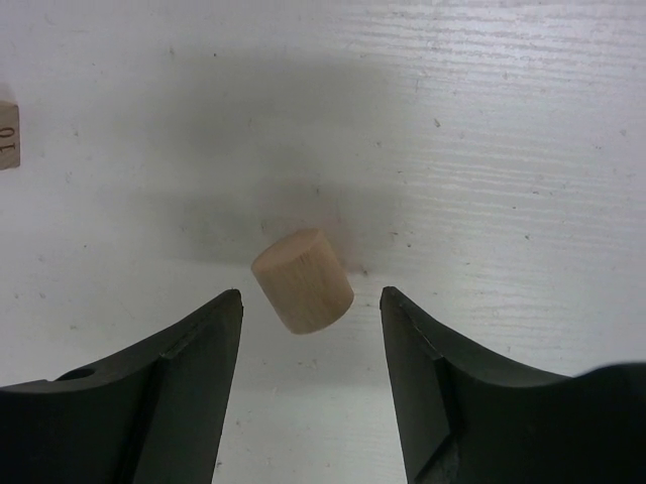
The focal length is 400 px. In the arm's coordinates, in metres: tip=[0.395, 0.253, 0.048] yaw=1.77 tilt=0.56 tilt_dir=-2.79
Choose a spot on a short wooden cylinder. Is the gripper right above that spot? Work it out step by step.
Short wooden cylinder: pixel (303, 279)
Spot straight below the gripper: (311, 296)
Gap right in the image ≈ -0.003 m
Gap up in the image ≈ 0.008 m
Image right, in the arm's axes = (cos(yaw), sin(yaw)) = (cos(1.77), sin(1.77)) = (-0.198, 0.980)
Image up, in the arm's axes = (-sin(yaw), cos(yaw)) = (-0.980, -0.198)
Move = gap right × image right + gap up × image up = -0.003 × (-0.198, 0.980) + 0.008 × (-0.980, -0.198) = (-0.007, -0.005) m
Goal = tip + move = (0.395, 0.253) + (-0.007, -0.005) = (0.388, 0.248) m
Distance to move = √((-0.007)² + (-0.005)²) = 0.009 m
Lined up (within 0.02 m)? 0.009 < 0.02, so yes
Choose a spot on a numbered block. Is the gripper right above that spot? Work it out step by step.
Numbered block: pixel (8, 133)
Spot straight below the gripper: (311, 296)
Gap right in the image ≈ -0.114 m
Gap up in the image ≈ 0.060 m
Image right, in the arm's axes = (cos(yaw), sin(yaw)) = (cos(1.77), sin(1.77)) = (-0.198, 0.980)
Image up, in the arm's axes = (-sin(yaw), cos(yaw)) = (-0.980, -0.198)
Move = gap right × image right + gap up × image up = -0.114 × (-0.198, 0.980) + 0.060 × (-0.980, -0.198) = (-0.036, -0.124) m
Goal = tip + move = (0.395, 0.253) + (-0.036, -0.124) = (0.359, 0.129) m
Distance to move = √((-0.036)² + (-0.124)²) = 0.129 m
Lined up (within 0.02 m)? 0.129 ≥ 0.02, so no
